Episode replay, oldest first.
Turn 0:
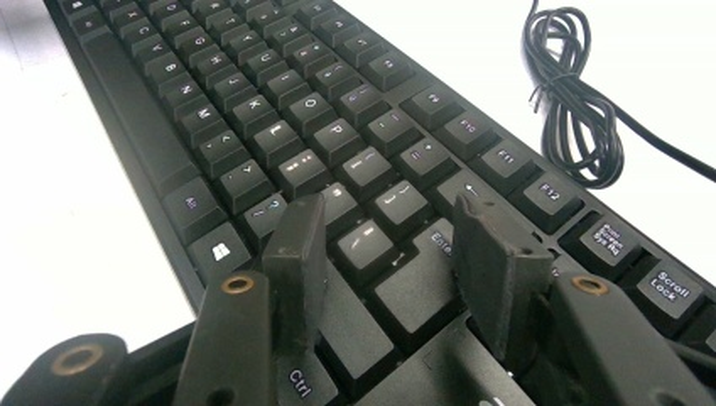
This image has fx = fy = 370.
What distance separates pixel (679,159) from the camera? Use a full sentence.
Relative to the camera, pixel (679,159) sits at a depth of 11.3 centimeters.
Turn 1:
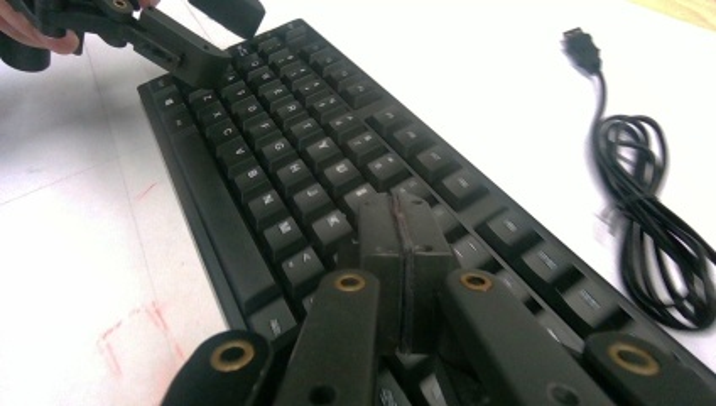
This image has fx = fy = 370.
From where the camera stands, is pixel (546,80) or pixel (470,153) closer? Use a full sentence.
Looking at pixel (546,80) and pixel (470,153), what sits nearer the lens is pixel (470,153).
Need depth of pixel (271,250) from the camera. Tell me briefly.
The distance from the camera to pixel (271,250) is 15.5 centimeters.
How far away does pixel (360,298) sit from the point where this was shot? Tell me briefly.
The range from the camera to pixel (360,298) is 6.7 centimeters.
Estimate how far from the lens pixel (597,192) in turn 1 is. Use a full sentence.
The distance between the camera and pixel (597,192) in turn 1 comes out to 18.4 centimeters.
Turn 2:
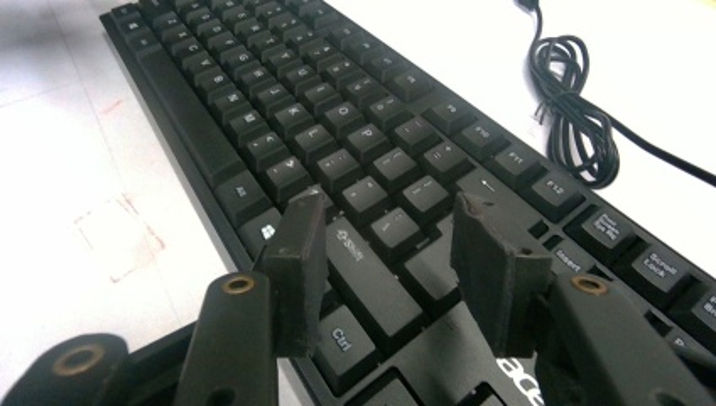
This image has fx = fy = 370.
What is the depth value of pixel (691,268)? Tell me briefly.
Pixel (691,268) lies at roughly 12.2 centimeters from the camera.
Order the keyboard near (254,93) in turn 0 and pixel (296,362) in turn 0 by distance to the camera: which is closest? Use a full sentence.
From the camera's viewpoint, the closer of the keyboard near (254,93) in turn 0 and pixel (296,362) in turn 0 is pixel (296,362) in turn 0.
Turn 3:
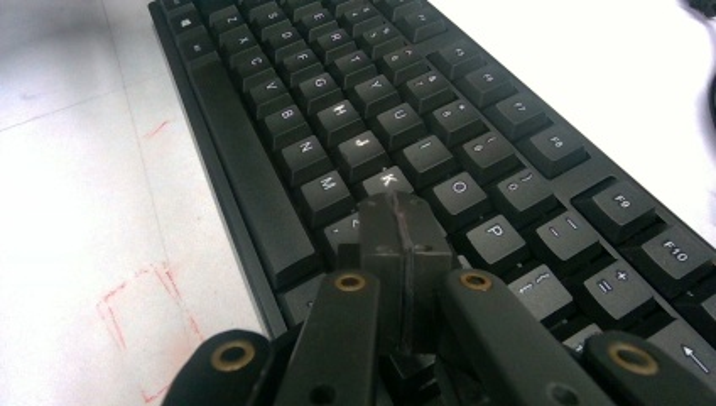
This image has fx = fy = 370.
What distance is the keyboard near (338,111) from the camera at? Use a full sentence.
The camera is separated from the keyboard near (338,111) by 14.4 centimeters.
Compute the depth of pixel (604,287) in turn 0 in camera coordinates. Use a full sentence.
Relative to the camera, pixel (604,287) in turn 0 sits at a depth of 6.4 centimeters.
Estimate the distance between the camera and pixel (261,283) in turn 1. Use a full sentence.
Along the camera's viewing axis, pixel (261,283) in turn 1 is 14.6 centimeters out.
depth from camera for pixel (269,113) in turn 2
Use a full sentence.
Pixel (269,113) in turn 2 lies at roughly 17.7 centimeters from the camera.
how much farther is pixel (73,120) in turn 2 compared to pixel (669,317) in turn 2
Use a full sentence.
The depth gap between pixel (669,317) in turn 2 and the farther pixel (73,120) in turn 2 is 8.9 centimeters.
